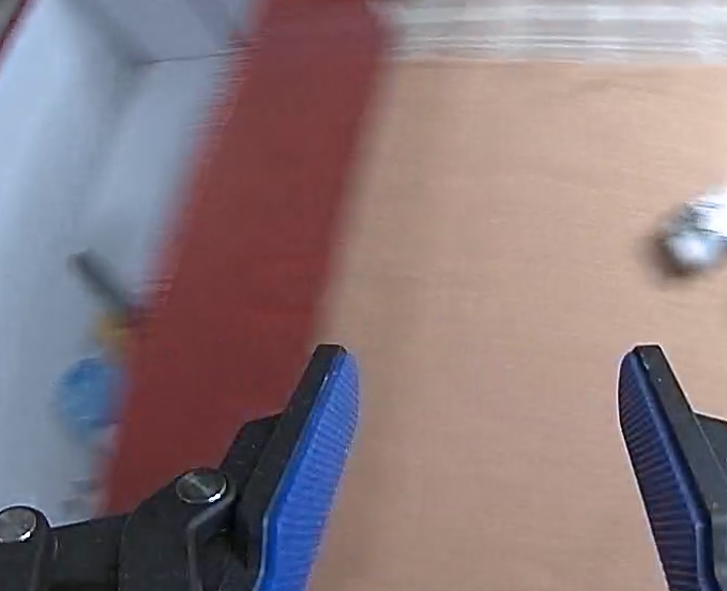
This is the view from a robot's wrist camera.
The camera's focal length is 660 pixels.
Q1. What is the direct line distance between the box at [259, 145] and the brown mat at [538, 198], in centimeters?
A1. About 11.2 centimeters.

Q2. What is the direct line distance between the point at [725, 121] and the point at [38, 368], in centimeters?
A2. About 35.7 centimeters.

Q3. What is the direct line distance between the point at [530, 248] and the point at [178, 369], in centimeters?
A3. About 13.9 centimeters.

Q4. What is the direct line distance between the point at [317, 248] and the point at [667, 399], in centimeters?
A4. About 18.7 centimeters.

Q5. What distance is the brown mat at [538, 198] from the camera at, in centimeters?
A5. 25.5 centimeters or so.

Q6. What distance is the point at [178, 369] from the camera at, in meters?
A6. The depth is 0.192 meters.

